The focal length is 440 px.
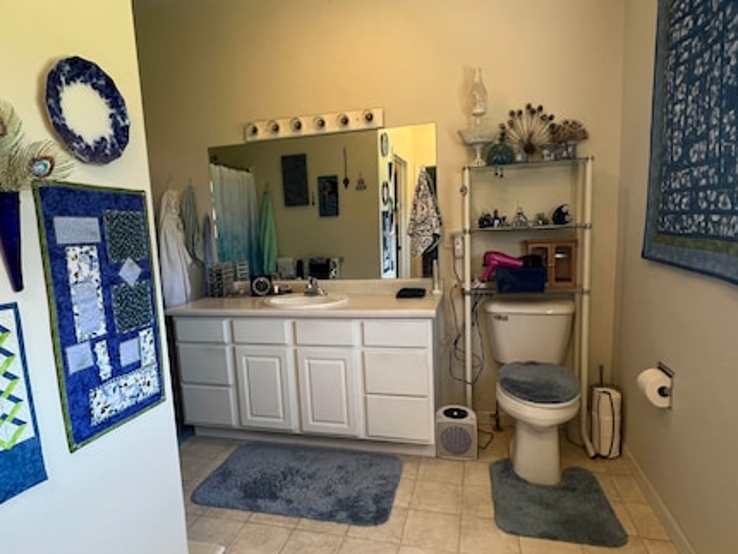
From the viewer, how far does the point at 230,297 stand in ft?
9.59

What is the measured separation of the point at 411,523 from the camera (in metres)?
1.87

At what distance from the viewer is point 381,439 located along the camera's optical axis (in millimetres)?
2400

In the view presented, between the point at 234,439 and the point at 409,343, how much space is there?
1.32 meters

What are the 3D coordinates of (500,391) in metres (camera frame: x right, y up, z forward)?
(0.63, -0.56, 2.12)

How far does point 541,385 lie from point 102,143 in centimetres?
197

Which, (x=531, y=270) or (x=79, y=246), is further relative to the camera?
(x=531, y=270)

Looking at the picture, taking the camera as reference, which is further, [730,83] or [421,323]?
[421,323]

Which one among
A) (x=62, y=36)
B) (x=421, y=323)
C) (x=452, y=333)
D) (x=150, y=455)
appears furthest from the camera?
(x=452, y=333)

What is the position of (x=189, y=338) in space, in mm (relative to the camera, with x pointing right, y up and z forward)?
(-1073, -373, 2562)

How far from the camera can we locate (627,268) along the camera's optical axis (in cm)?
232

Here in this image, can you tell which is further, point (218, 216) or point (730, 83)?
point (218, 216)

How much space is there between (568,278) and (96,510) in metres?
2.34

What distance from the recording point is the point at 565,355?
2.55 metres

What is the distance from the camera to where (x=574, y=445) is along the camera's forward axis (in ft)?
8.18

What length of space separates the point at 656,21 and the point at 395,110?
130cm

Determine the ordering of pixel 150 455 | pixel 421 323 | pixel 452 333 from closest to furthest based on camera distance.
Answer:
pixel 150 455, pixel 421 323, pixel 452 333

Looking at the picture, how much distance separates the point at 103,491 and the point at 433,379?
5.14 feet

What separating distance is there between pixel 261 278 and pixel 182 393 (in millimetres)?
864

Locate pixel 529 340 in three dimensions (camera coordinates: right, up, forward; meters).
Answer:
(0.88, -0.36, 2.43)

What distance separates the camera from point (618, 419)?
2.30 meters

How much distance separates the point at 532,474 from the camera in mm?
2112

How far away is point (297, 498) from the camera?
207cm
